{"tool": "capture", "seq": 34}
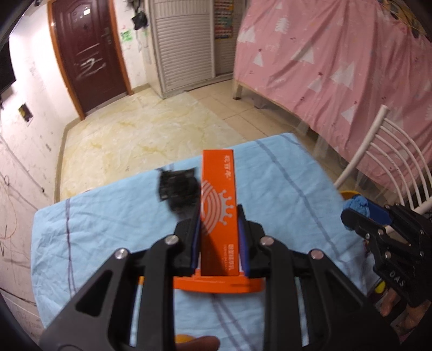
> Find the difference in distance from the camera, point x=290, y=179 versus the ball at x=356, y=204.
0.11 m, approximately.
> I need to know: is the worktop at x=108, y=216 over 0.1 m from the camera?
yes
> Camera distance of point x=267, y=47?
Maybe 1.13 m.
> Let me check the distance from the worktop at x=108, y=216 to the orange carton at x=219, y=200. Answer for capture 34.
Looks like 0.19 m.
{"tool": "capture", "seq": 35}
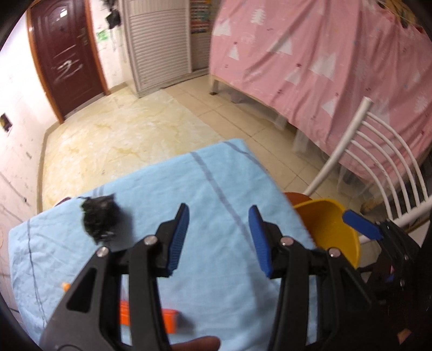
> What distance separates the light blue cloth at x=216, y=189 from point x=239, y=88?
Around 1.44 m, point to point.
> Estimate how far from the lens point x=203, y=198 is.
I'd say 0.21 m.
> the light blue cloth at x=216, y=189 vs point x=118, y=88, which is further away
Point x=118, y=88 sits farther back.
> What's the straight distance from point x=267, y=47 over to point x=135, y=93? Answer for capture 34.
About 1.90 m, straight-line.
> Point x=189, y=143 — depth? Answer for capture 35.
The depth is 1.31 m.
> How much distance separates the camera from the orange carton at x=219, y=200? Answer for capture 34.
Depth: 0.11 m.
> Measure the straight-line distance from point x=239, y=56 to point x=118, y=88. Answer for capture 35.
Estimated: 1.80 m.
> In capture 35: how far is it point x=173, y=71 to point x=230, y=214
Best guess: 2.15 m.
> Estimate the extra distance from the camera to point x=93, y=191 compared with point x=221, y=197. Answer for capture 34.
Something like 0.11 m.
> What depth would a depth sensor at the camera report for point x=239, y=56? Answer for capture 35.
The depth is 1.21 m.
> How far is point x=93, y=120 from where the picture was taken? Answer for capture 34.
Close to 1.71 m.
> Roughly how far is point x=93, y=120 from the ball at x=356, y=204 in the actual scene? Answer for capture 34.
Straight line: 2.53 m.
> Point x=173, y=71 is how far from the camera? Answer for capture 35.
About 1.79 m from the camera.
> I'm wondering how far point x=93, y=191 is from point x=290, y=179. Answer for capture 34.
0.32 m or so.
